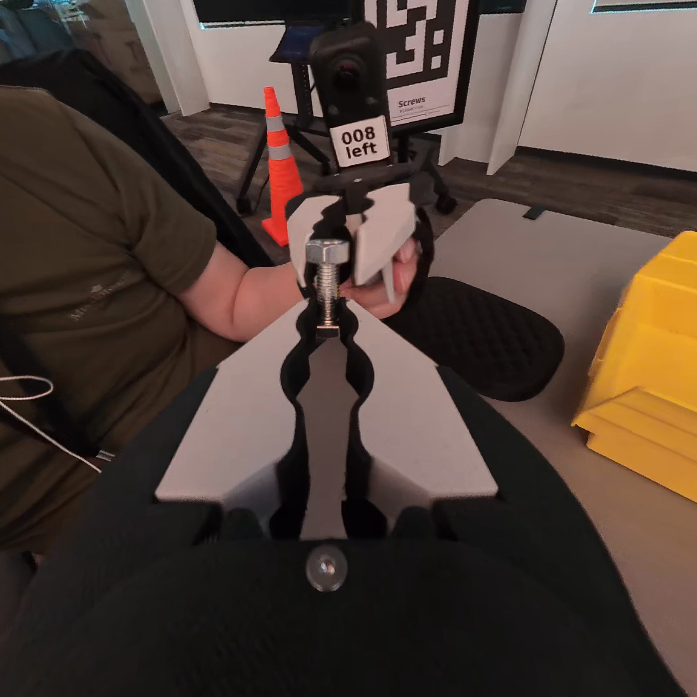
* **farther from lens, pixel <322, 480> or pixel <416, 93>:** Pixel <416, 93>
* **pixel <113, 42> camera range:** 339 cm
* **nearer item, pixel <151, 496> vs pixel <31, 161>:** Pixel <151, 496>
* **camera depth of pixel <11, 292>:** 26 cm
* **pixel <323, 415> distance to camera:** 34 cm
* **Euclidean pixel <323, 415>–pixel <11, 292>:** 28 cm
